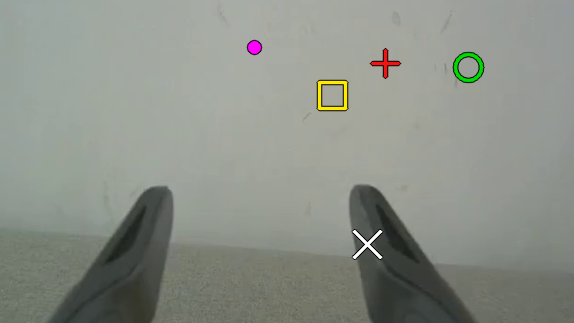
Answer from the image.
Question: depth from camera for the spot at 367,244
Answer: roughly 0.091 m

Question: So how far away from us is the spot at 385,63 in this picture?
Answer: roughly 0.550 m

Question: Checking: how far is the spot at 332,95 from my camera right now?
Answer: roughly 0.558 m

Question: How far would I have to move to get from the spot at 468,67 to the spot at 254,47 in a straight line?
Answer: roughly 0.265 m

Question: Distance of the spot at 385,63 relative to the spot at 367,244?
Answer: roughly 0.489 m

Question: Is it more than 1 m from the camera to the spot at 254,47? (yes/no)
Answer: no

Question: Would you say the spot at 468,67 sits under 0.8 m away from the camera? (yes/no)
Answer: yes

